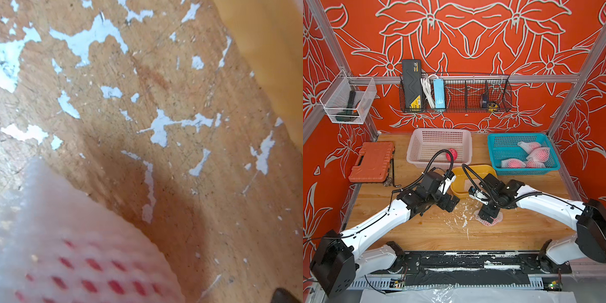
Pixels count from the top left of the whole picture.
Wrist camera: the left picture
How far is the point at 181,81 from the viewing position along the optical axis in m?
0.14

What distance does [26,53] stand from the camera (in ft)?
0.43

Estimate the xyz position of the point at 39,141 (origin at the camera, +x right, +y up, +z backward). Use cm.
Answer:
(-5.7, 0.5, -13.9)

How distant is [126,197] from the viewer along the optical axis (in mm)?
149

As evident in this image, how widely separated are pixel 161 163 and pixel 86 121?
0.140ft

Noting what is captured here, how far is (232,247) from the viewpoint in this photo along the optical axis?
0.16 m

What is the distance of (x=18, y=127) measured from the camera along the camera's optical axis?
13.6 cm

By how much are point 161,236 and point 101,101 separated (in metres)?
0.07

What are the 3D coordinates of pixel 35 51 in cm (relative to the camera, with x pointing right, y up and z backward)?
(-5.5, 4.4, -13.1)

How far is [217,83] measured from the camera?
0.466ft

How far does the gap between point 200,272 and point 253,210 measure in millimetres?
43

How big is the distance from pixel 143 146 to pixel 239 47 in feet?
0.20

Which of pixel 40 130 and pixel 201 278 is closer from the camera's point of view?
pixel 40 130

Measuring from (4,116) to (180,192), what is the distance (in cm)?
9.6

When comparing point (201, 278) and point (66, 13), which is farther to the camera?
point (201, 278)

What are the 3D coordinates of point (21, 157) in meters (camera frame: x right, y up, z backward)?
(-0.066, -0.003, -0.139)

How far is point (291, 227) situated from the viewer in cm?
16.1

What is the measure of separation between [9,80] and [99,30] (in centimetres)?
4.8

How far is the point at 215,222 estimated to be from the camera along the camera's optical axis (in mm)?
156

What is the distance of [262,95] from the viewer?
146mm
